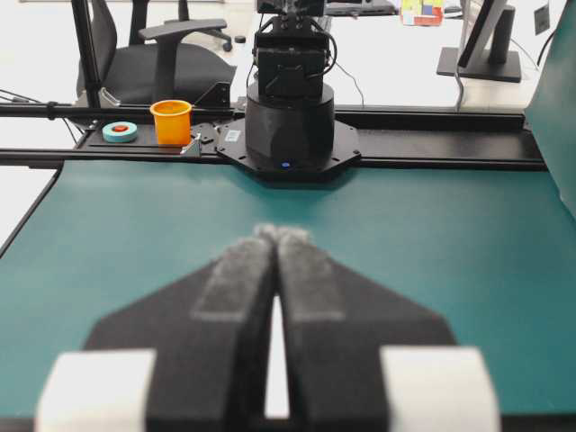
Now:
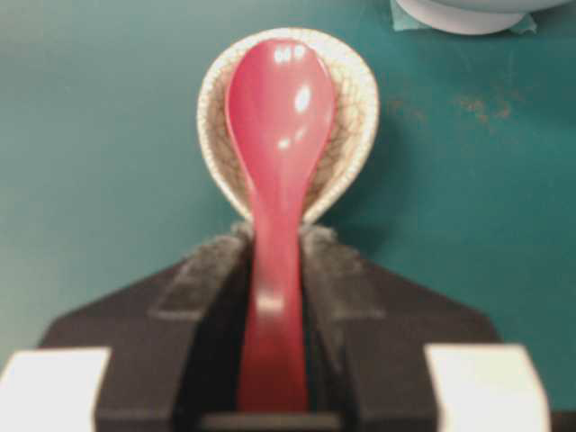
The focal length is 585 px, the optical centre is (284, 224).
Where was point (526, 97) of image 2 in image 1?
out of view
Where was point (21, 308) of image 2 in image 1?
out of view
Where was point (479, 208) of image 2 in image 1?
out of view
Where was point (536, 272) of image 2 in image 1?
out of view
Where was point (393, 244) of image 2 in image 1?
out of view
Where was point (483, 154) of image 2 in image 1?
out of view
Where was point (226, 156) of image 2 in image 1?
out of view
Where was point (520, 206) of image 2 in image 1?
out of view
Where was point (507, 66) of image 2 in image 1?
out of view
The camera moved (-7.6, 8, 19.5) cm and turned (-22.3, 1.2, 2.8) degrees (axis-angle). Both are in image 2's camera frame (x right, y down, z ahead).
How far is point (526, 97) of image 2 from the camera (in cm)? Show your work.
Match in image 1: out of view, so can't triangulate
Estimated depth ≈ 24.5 cm
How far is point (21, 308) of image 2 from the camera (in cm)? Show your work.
Match in image 1: out of view, so can't triangulate
Estimated depth ≈ 19.1 cm
